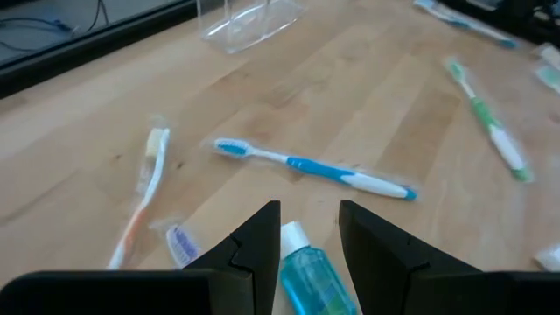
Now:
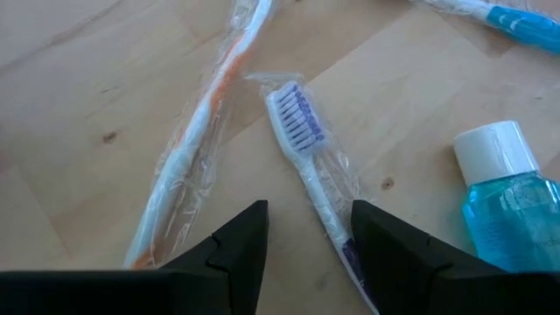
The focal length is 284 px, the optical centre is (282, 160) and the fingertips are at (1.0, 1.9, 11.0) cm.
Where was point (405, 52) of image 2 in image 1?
[245, 189]
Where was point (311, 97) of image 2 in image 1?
[188, 230]
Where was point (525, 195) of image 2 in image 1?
[303, 259]
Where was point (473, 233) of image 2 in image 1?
[284, 282]
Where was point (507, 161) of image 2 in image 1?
[293, 243]
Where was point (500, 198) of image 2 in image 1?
[293, 263]
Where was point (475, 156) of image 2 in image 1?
[282, 242]
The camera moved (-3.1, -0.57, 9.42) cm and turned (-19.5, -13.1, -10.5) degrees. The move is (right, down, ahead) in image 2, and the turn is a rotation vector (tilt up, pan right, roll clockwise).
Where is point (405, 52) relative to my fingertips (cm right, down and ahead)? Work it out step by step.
In image 1: (245, 189)
Lens distortion: small
With the camera's turn undone = (245, 189) rotated by (19.5, 13.1, 10.5) degrees = (315, 90)
Parallax in x = 315 - 405 = -90 px
Pixels from centre = 315 - 282 = 33 px
Depth = (focal length * move right - pixels from centre * move ahead) / parallax = (284 * (-3.1) - 33 * 9.42) / (-90) = (-880.4 - 310.86) / (-90) = -1191.26 / (-90) = 13.2 cm
Right of the camera = (x - centre x) * depth / focal length = (405 - 282) * 13.2 / 284 = 5.7 cm
Down from the camera = (y - centre y) * depth / focal length = (52 - 160) * 13.2 / 284 = -5.0 cm
Offset = (right, down, depth) - fingertips = (5.7, -5.0, 13.2) - (1.0, 1.9, 11.0) = (4.7, -6.9, 2.2) cm
Between the fingers? no
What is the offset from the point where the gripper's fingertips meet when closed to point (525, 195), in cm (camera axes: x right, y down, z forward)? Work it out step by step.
In image 1: (303, 259)
Lens distortion: small
With the camera's turn undone = (303, 259) rotated by (19.5, 13.1, 10.5) degrees = (358, 168)
Parallax in x = 358 - 525 = -167 px
Pixels from centre = 358 - 282 = 76 px
Depth = (focal length * move right - pixels from centre * move ahead) / parallax = (284 * (-3.1) - 76 * 9.42) / (-167) = (-880.4 - 715.92) / (-167) = -1596.32 / (-167) = 9.6 cm
Right of the camera = (x - centre x) * depth / focal length = (525 - 282) * 9.6 / 284 = 8.2 cm
Down from the camera = (y - centre y) * depth / focal length = (195 - 160) * 9.6 / 284 = 1.2 cm
Offset = (right, down, depth) - fingertips = (8.2, 1.2, 9.6) - (1.0, 1.9, 11.0) = (7.2, -0.7, -1.4) cm
Between the fingers? no
